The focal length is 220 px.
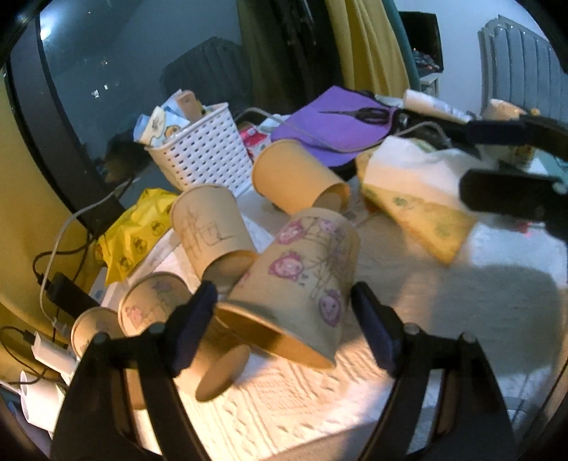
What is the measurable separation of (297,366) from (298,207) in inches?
5.03

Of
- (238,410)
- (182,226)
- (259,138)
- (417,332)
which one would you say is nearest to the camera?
(417,332)

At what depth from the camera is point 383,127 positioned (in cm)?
25.9

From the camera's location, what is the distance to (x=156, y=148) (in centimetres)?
19.9

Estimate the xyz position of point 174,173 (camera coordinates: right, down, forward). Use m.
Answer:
(-0.126, -0.067, 0.226)

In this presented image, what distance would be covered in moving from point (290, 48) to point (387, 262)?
2.815ft

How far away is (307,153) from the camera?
0.20m

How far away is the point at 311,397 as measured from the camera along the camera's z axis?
0.372 feet

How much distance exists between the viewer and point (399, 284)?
148 mm

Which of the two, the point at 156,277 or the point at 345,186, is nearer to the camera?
the point at 156,277

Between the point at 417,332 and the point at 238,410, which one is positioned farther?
the point at 238,410

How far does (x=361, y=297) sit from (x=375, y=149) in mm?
144

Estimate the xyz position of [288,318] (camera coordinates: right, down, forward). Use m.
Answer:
(0.003, 0.035, 0.082)

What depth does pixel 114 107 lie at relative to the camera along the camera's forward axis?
21.7cm

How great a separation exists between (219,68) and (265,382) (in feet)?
1.90

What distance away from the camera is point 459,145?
0.679 ft

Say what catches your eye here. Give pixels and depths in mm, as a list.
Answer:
- yellow bag (135, 231): 206 mm
- white towel (443, 294): 128 mm
- scribbled cup (212, 226): 170 mm
- white basket (202, 152): 224 mm
- plain cup (298, 177): 184 mm

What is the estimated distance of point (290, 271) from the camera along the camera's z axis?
3.86 inches
